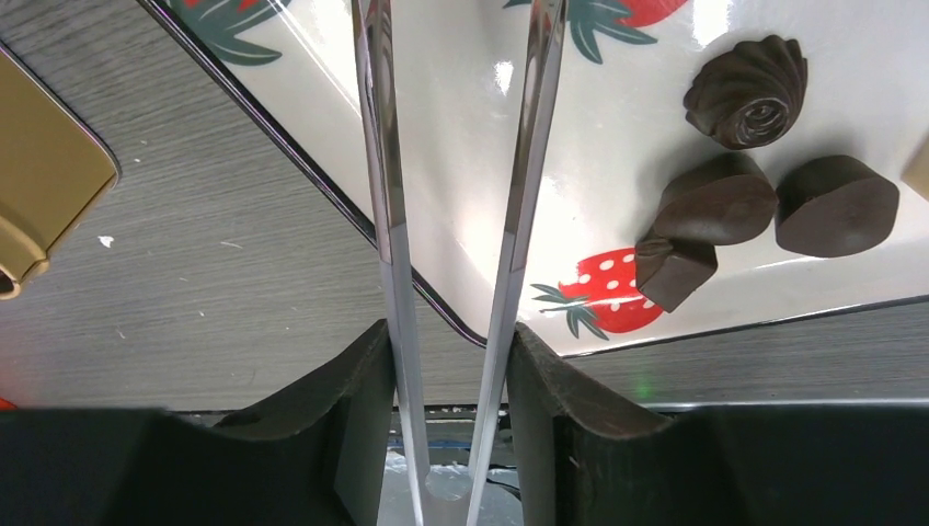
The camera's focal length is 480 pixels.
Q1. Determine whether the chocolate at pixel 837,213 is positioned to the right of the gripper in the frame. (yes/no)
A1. yes

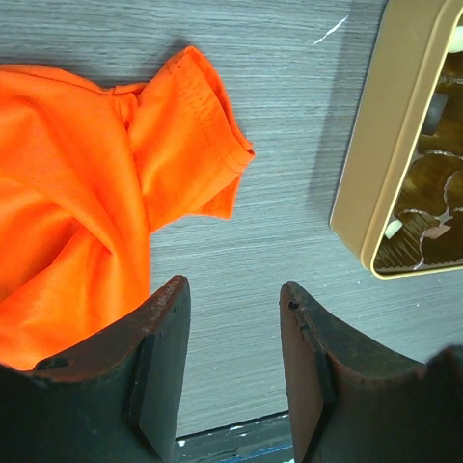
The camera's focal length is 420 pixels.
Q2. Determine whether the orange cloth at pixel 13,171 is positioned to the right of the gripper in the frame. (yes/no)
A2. no

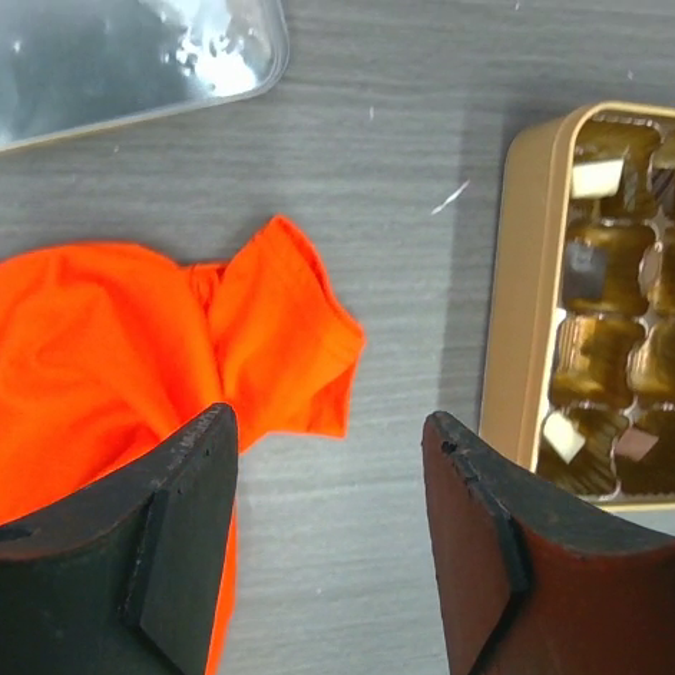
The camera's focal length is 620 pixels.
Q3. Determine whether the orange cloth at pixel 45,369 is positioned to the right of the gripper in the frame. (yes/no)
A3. no

